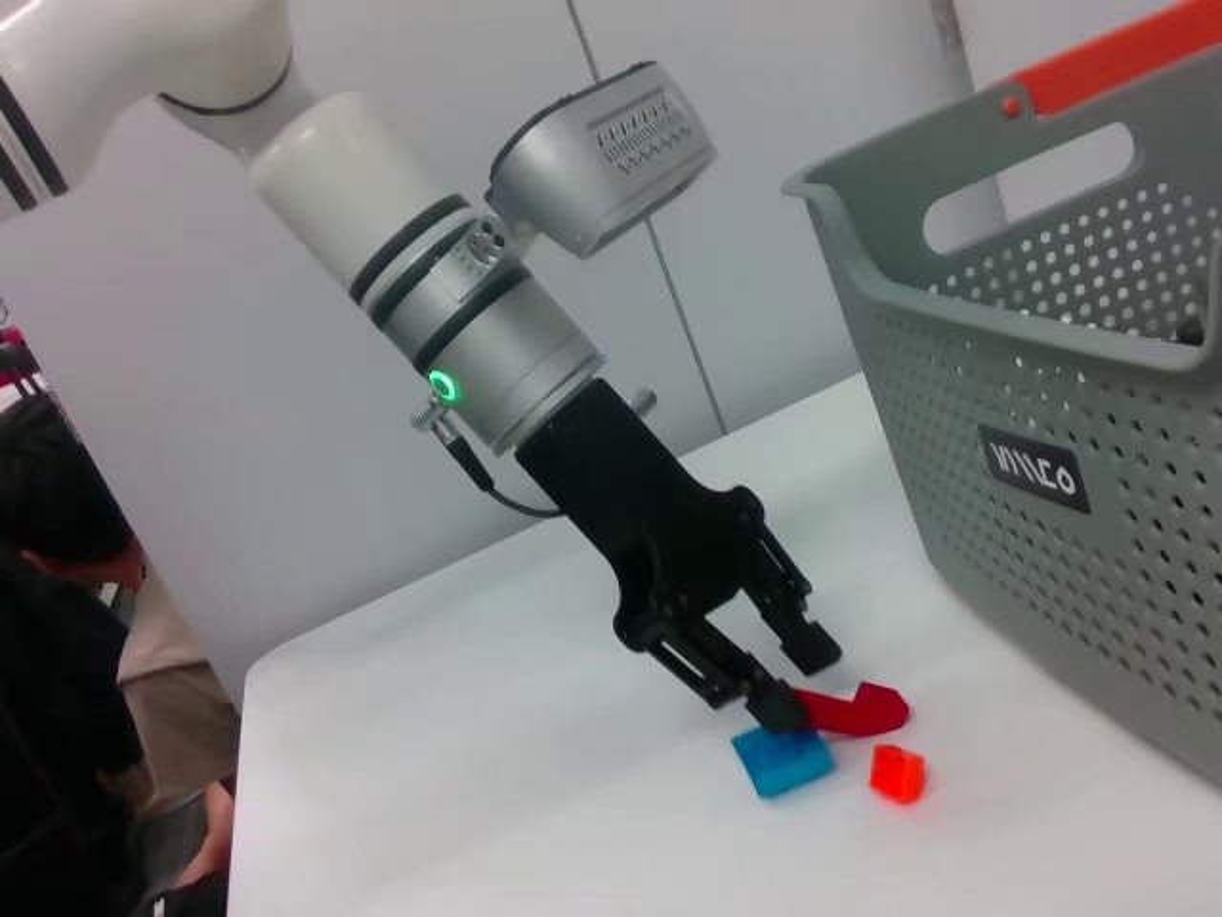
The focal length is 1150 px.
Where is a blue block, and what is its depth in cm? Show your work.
Position in the image: (783, 763)
Edges: (746, 770), (822, 738)
Apparent size = sqrt((822 - 746)^2 + (770 - 738)^2) = 82 px
Physical size ≈ 3.2 cm
Distance from the camera = focal length * physical size / apparent size = 1150 * 3.2 / 82 = 44.9 cm
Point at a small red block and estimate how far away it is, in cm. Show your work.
Position in the image: (898, 774)
Edges: (897, 747), (897, 801)
Apparent size = 801 - 747 = 54 px
Physical size ≈ 1.9 cm
Distance from the camera = focal length * physical size / apparent size = 1150 * 1.9 / 54 = 40.5 cm
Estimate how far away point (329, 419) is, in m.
0.777
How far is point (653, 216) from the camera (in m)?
0.808
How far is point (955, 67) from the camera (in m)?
0.822
